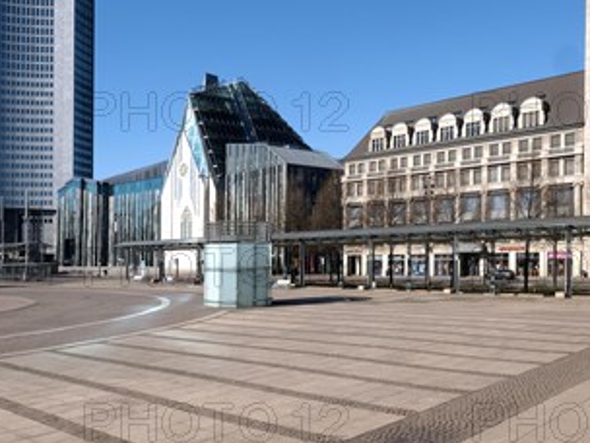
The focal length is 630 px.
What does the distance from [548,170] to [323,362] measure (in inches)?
2483

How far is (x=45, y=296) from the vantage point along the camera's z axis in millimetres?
40636

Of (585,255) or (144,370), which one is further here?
(585,255)

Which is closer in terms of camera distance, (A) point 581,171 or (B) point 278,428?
(B) point 278,428

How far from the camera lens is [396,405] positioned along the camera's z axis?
1040 cm

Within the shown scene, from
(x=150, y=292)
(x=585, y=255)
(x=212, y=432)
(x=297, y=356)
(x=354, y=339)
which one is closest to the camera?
(x=212, y=432)

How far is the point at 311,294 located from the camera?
42580 millimetres

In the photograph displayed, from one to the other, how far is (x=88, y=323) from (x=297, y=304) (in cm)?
1269

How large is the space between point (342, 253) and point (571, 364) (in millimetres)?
60267

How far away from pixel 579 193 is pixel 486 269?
12.7 m

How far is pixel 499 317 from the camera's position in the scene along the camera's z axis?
84.2ft

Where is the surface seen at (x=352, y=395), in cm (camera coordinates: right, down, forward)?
(97, 298, 1113)

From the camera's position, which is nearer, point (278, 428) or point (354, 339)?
point (278, 428)

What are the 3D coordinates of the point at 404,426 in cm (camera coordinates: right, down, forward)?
(152, 284, 907)

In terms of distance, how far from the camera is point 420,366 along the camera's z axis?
14080mm

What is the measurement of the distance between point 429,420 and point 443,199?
197ft

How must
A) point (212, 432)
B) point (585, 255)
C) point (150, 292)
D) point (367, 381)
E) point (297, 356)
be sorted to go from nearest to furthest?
point (212, 432) < point (367, 381) < point (297, 356) < point (150, 292) < point (585, 255)

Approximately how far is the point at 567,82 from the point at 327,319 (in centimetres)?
6178

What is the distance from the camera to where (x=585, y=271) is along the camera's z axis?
68.1m

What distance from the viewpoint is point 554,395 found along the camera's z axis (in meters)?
11.1

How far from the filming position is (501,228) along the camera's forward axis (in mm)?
38204

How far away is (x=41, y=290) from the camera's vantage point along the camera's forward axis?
48.5m

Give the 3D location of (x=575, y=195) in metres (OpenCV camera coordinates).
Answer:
(29.72, -2.87, 68.09)
